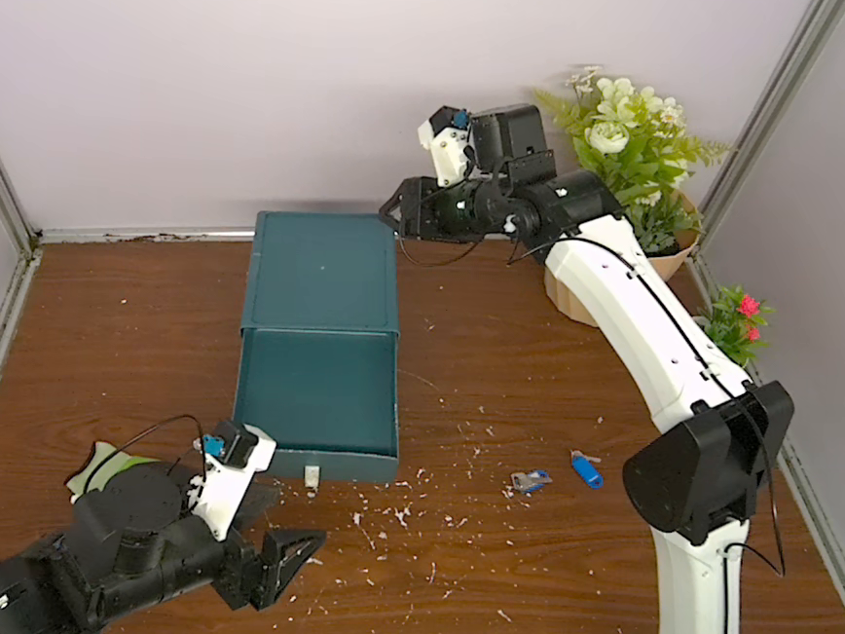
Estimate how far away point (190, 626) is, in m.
0.829
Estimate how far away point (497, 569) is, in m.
0.870
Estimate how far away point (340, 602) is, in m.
0.846
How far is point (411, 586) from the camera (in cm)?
85.8
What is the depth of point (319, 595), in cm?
85.0
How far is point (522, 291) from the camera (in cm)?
115.4
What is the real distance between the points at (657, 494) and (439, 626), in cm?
37.7
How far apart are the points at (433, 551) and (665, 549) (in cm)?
34.6
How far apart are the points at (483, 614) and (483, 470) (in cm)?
18.6
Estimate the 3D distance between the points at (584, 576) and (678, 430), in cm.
43.0
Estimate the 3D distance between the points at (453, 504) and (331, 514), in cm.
16.0
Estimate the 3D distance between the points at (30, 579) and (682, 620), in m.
0.543
